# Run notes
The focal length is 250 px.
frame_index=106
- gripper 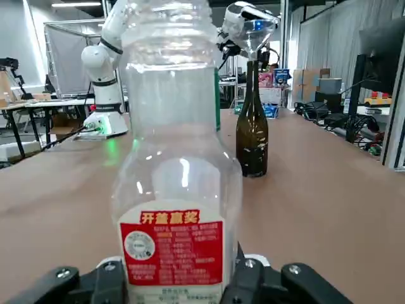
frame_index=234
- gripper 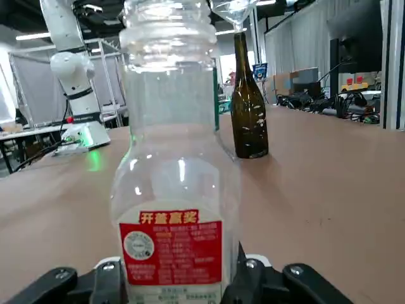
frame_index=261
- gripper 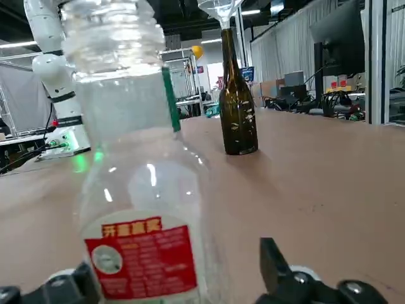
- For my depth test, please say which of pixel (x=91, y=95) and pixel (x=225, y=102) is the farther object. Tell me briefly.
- Pixel (x=225, y=102), I'd say.
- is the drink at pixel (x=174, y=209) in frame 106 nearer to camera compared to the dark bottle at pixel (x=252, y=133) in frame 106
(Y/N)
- Y
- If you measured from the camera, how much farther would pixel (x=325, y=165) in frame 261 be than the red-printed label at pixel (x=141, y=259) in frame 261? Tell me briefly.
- 35.8 cm, approximately.
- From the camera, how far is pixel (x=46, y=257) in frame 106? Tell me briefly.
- It's roughly 39.2 cm from the lens.
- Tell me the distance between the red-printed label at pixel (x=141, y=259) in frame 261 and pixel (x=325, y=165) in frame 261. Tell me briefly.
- approx 43.3 cm
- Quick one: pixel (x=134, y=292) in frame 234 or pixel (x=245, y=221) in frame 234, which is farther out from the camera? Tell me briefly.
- Pixel (x=245, y=221) in frame 234, it's more distant.
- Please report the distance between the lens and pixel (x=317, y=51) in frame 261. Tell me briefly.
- Looks like 133.1 cm.
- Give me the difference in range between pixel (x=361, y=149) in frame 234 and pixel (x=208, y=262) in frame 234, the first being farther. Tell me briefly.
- 44.8 cm farther.
